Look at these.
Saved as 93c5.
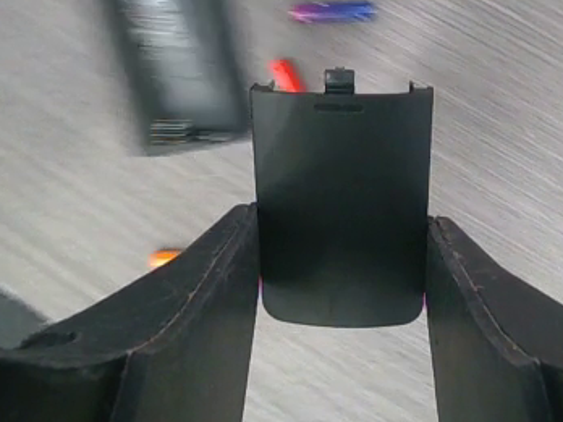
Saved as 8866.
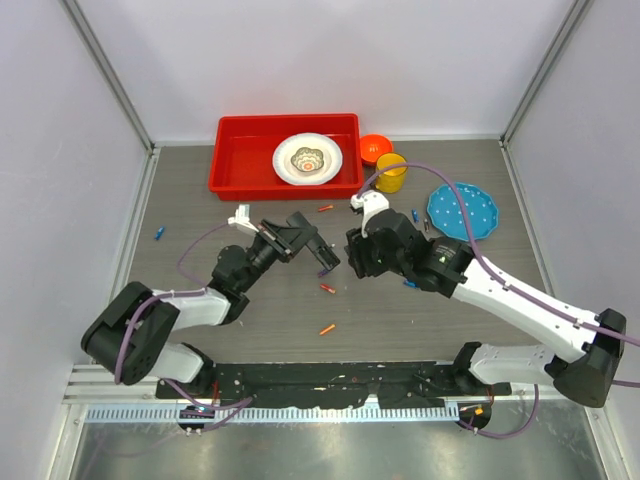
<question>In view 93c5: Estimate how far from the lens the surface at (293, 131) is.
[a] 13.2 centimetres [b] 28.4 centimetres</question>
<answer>[a] 13.2 centimetres</answer>
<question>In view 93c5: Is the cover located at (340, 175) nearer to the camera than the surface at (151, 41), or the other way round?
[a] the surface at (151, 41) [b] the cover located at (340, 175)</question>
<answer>[b] the cover located at (340, 175)</answer>
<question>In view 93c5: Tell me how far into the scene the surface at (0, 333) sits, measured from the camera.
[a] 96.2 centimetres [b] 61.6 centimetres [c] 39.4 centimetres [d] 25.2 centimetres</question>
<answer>[c] 39.4 centimetres</answer>
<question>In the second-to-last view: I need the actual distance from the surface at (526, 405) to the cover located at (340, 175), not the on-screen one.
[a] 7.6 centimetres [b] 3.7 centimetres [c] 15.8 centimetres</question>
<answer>[a] 7.6 centimetres</answer>
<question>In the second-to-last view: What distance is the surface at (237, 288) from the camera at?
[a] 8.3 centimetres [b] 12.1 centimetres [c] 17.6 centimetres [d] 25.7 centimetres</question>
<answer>[b] 12.1 centimetres</answer>
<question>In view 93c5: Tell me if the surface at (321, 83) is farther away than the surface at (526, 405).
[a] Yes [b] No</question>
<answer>[a] Yes</answer>
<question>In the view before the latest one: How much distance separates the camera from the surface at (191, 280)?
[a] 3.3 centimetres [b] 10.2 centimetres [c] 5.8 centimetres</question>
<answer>[b] 10.2 centimetres</answer>
